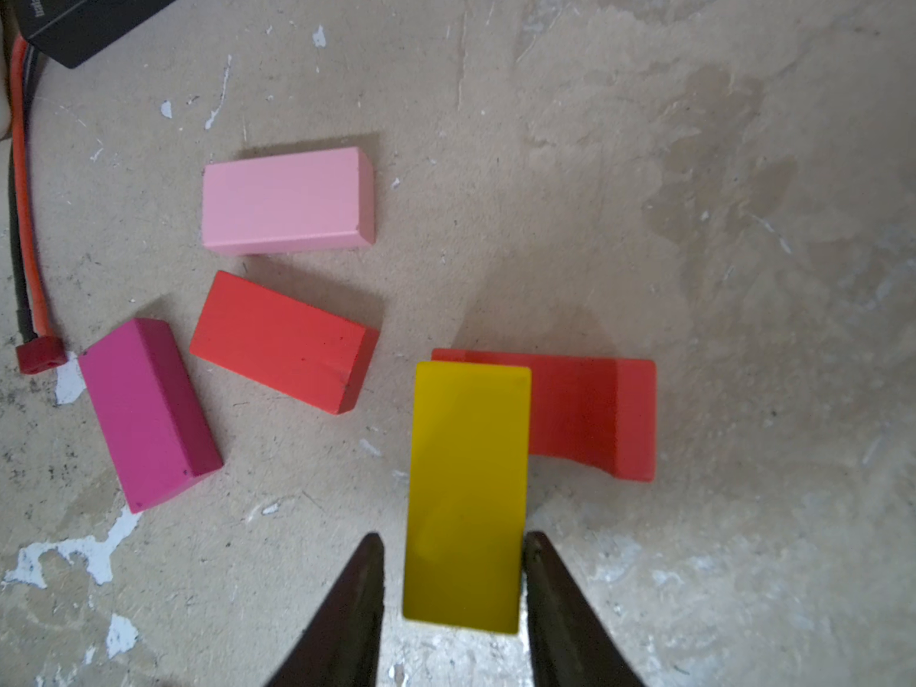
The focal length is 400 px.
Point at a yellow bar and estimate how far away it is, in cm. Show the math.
Position in the image: (470, 400)
Edges: (409, 493), (525, 500)
Apparent size = √((525 - 409)² + (500 - 493)²) = 116 px
Actual size ≈ 2.7 cm
Distance from the camera = focal length × actual size / apparent size = 400 × 2.7 / 116 = 9.3 cm
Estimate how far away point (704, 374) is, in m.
0.129
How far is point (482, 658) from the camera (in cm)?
13.4
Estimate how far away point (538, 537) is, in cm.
8.9
